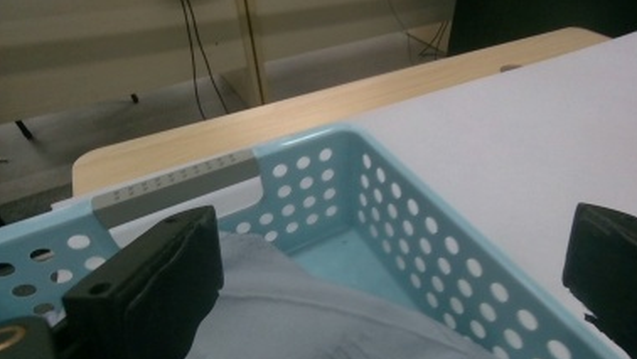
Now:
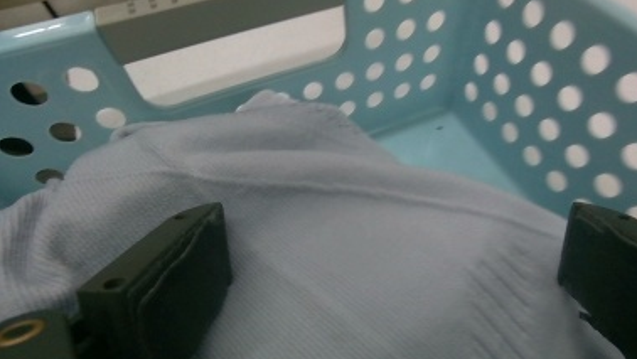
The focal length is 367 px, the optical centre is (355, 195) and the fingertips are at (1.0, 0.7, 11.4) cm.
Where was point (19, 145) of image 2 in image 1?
[26, 289]
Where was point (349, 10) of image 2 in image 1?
[264, 178]
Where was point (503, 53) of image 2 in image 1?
[372, 195]
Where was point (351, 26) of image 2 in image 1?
[266, 186]
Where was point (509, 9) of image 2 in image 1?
[369, 170]
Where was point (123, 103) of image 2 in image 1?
[105, 253]
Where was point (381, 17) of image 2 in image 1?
[287, 178]
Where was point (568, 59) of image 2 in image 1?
[402, 205]
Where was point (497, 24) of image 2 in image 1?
[366, 177]
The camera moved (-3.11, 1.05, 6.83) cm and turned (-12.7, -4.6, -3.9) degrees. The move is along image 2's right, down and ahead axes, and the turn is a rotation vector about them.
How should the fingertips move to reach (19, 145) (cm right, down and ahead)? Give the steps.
In image 1: (26, 289)
Lens distortion: small
Corrected for the turn = (26, 289) rotated by (12.7, 4.6, 3.9) degrees = (80, 183)
Disparity in x = 80 − 19 = 61 px
Pixels from centre = 80 − 355 = -275 px
Depth = (focal length × move right − pixels from centre × move ahead) ÷ disparity = (367 × (-3.11) − (-275) × 6.83) ÷ 61 = (-1141.37 − (-1878.25)) ÷ 61 = 736.88 ÷ 61 = 12.1 cm
Right of the camera = (x − centre x) × depth ÷ focal length = (19 − 355) × 12.1 ÷ 367 = -11.1 cm
Down from the camera = (y − centre y) × depth ÷ focal length = (145 − 195) × 12.1 ÷ 367 = -1.6 cm
Offset = (right, down, depth) − fingertips = (-11.1, -1.6, 12.1) − (1.0, 0.7, 11.4) = (-12.1, -2.3, 0.7) cm
Between the fingers? no
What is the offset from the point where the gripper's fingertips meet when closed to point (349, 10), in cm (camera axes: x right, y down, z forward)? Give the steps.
In image 1: (264, 178)
Lens distortion: small
Corrected for the turn = (264, 178) rotated by (12.7, 4.6, 3.9) degrees = (296, 90)
Disparity in y = 90 − 10 = 80 px
Pixels from centre = 90 − 195 = -105 px
Depth = (focal length × move down − pixels from centre × move ahead) ÷ disparity = (367 × 1.05 − (-105) × 6.83) ÷ 80 = (385.35 − (-717.15)) ÷ 80 = 1102.5 ÷ 80 = 13.8 cm
Right of the camera = (x − centre x) × depth ÷ focal length = (349 − 355) × 13.8 ÷ 367 = -0.2 cm
Down from the camera = (y − centre y) × depth ÷ focal length = (10 − 195) × 13.8 ÷ 367 = -7.0 cm
Offset = (right, down, depth) − fingertips = (-0.2, -7.0, 13.8) − (1.0, 0.7, 11.4) = (-1.2, -7.7, 2.4) cm
Between the fingers? no
